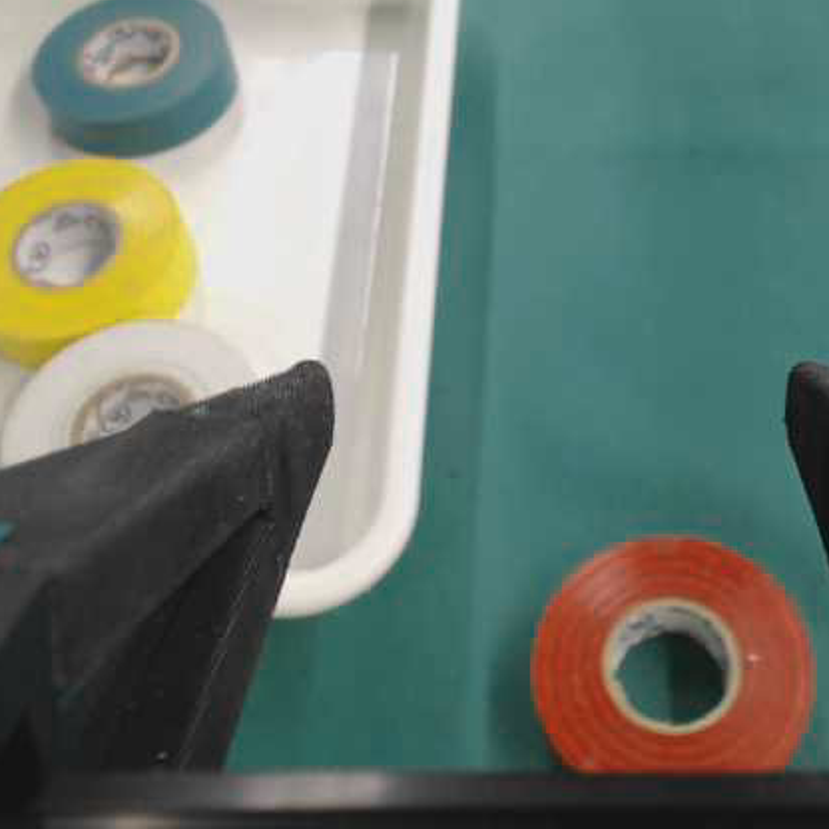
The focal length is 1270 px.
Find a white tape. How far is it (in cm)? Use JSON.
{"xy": [134, 369], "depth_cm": 38.9}
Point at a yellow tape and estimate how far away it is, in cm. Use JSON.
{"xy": [80, 250], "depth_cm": 43.8}
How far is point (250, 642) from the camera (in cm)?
13.7
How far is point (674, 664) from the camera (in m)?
0.352
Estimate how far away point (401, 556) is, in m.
0.373
